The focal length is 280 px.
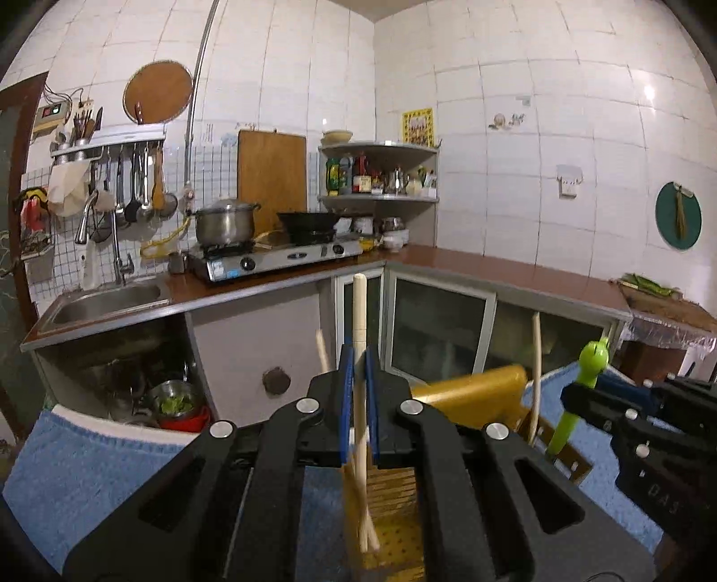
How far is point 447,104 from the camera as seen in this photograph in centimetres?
142.7

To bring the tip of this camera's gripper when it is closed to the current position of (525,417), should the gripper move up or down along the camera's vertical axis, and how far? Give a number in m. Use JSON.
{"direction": "down", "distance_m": 0.064}

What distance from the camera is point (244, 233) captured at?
3.237 feet

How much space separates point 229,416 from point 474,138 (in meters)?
1.893

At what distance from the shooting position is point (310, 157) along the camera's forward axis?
1.551m

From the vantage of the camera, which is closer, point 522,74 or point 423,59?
point 522,74

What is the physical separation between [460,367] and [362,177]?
3.827ft

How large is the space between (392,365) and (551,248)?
1078 mm

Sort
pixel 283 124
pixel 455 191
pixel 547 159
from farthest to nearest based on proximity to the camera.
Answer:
1. pixel 455 191
2. pixel 283 124
3. pixel 547 159

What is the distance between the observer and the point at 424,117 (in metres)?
1.570

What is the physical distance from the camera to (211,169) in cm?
114.4

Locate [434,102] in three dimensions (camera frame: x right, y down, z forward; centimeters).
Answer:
(50.6, -120.8, 148.3)

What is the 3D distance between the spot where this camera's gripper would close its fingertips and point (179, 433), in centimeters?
30.5

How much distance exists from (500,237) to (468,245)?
213mm

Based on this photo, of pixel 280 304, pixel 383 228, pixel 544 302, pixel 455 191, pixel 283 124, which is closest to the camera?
pixel 544 302

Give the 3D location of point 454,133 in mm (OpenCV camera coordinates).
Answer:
(599, -947, 1458)

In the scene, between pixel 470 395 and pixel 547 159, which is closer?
pixel 470 395

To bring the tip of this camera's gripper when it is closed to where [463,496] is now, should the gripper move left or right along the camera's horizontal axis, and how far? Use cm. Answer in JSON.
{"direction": "right", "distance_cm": 2.3}

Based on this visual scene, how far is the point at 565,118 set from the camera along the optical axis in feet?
3.117

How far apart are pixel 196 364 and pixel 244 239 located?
1.633 ft

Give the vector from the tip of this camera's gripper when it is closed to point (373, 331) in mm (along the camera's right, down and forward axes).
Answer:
(80, 197, 1256)

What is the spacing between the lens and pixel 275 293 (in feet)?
3.262

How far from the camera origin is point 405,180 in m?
1.549

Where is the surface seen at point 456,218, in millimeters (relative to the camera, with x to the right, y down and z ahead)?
(603, -413, 1590)

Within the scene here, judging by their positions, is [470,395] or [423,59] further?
[423,59]

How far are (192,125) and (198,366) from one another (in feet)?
3.603

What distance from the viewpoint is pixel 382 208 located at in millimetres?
1923
